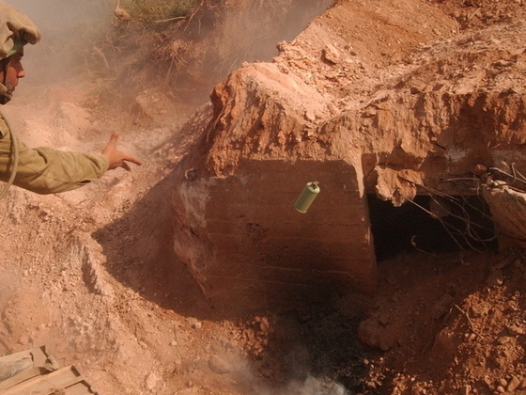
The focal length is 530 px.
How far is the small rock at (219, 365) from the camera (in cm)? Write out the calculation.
Opposite edges: (208, 359), (230, 372)
Physical span ≈ 17.0 cm
Span in the image = √((230 - 208)² + (372 - 359)²) = 26 px
Distance from the camera = focal length · physical span / span in the image = 530 · 17.0 / 26 = 346.5 cm
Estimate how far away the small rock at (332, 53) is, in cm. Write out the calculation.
Opposite edges: (331, 44), (331, 65)
Physical span ≈ 17.4 cm
Span in the image = 65 - 44 = 21 px
Distance from the camera = focal length · physical span / span in the image = 530 · 17.4 / 21 = 439.1 cm
